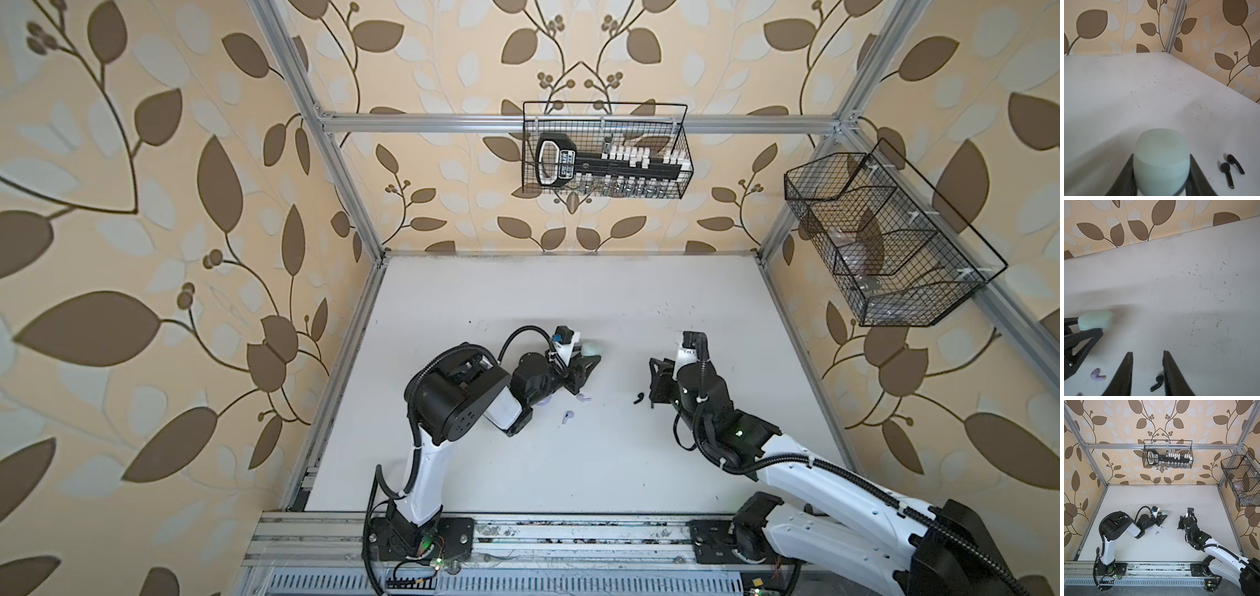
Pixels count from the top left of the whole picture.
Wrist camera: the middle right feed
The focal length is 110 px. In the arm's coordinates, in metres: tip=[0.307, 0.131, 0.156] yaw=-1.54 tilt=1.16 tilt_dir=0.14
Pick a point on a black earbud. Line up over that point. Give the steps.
Black earbud: pixel (1157, 384)
Spot straight below the gripper: (1166, 374)
Error right in the picture ≈ -0.017 m
Error up in the picture ≈ -0.013 m
Picture right, in the arm's axes = (cos(yaw), sin(yaw)) = (cos(-1.54), sin(-1.54)) = (0.031, -1.000)
Picture up, in the arm's axes = (-sin(yaw), cos(yaw)) = (1.000, 0.031)
Move = error right × picture right + error up × picture up = -0.017 × (0.031, -1.000) + (-0.013) × (1.000, 0.031) = (-0.014, 0.017) m
New position = tip + move = (0.307, 0.131) + (-0.014, 0.017) = (0.293, 0.148) m
Distance to move = √((-0.014)² + 0.017²) = 0.022 m
Lined up before moving (within 0.02 m)? 0.022 ≥ 0.02, so no
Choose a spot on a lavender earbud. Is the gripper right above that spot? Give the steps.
Lavender earbud: pixel (1097, 376)
Spot straight below the gripper: (1166, 374)
Error right in the picture ≈ -0.145 m
Error up in the picture ≈ 0.000 m
Picture right, in the arm's axes = (cos(yaw), sin(yaw)) = (cos(-1.54), sin(-1.54)) = (0.031, -1.000)
Picture up, in the arm's axes = (-sin(yaw), cos(yaw)) = (1.000, 0.031)
Move = error right × picture right + error up × picture up = -0.145 × (0.031, -1.000) + 0.000 × (1.000, 0.031) = (-0.004, 0.145) m
New position = tip + move = (0.307, 0.131) + (-0.004, 0.145) = (0.303, 0.276) m
Distance to move = √((-0.004)² + 0.145²) = 0.145 m
Lined up (within 0.02 m)? 0.145 ≥ 0.02, so no
